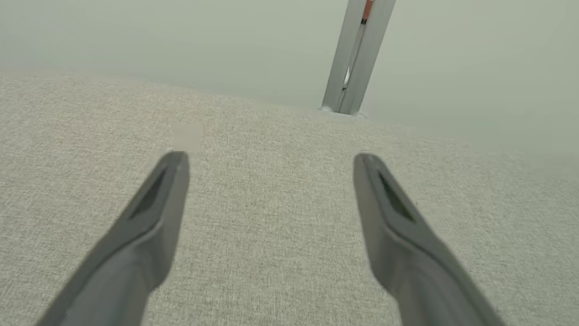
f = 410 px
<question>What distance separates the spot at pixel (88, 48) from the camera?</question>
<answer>That's 73.5 cm.</answer>
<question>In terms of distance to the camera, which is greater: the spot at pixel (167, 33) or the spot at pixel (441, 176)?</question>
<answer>the spot at pixel (167, 33)</answer>
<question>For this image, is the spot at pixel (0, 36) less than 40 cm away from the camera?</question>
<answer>no</answer>
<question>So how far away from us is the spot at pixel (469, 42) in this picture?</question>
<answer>It's roughly 76.3 cm from the lens.</answer>
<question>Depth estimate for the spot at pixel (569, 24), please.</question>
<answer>75.6 cm.</answer>
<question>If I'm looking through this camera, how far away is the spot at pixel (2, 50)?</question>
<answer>72.6 cm.</answer>
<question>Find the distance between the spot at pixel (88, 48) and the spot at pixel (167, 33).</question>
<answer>They're about 15.7 cm apart.</answer>
